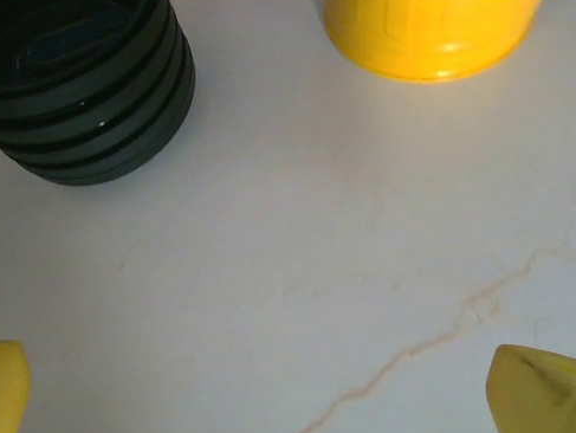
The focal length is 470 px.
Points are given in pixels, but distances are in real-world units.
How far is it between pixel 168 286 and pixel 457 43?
145 mm

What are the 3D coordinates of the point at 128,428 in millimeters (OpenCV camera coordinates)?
(-54, 72, 156)

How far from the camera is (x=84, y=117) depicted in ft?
0.489

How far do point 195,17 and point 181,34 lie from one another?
65mm

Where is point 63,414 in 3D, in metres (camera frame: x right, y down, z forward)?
(-0.080, 0.070, 0.160)

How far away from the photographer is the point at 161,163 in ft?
0.649

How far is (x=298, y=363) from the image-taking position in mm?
158

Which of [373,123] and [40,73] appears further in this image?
[373,123]

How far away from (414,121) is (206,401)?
13.2cm

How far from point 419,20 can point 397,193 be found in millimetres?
65

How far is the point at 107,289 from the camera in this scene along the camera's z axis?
0.582 ft

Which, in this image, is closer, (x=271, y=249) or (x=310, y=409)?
(x=310, y=409)

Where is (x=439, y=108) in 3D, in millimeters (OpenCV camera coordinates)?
(61, -44, 192)

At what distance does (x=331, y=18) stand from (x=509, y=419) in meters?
0.173

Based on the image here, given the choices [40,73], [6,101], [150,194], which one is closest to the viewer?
[6,101]

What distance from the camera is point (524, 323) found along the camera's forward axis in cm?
15.5

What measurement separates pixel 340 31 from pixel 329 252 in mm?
100

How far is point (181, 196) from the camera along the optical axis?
0.624 ft

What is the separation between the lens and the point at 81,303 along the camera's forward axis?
0.579 ft

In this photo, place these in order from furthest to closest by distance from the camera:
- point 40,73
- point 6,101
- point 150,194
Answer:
point 150,194 > point 40,73 > point 6,101

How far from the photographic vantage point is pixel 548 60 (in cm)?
19.5

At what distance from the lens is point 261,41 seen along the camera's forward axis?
220mm

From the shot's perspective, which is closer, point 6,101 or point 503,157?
point 6,101
